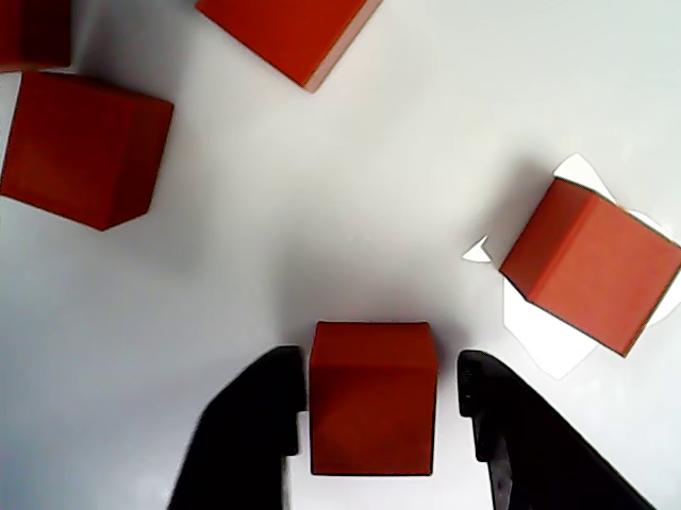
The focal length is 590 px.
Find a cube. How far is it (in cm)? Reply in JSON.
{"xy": [372, 395], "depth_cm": 9.2}
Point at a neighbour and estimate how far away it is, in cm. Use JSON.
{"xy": [590, 266], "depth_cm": 8.9}
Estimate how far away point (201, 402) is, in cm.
10.9
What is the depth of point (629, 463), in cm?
11.8
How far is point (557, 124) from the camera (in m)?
0.11
